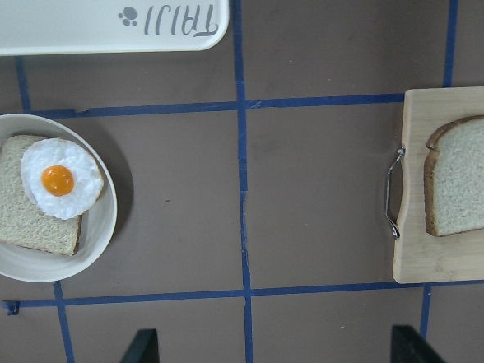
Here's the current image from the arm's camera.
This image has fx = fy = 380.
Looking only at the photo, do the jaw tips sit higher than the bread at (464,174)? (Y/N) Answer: N
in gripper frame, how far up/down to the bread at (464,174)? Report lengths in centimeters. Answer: up 5 cm
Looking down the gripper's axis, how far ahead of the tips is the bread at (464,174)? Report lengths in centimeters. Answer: 29 cm
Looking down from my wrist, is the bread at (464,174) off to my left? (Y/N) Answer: N
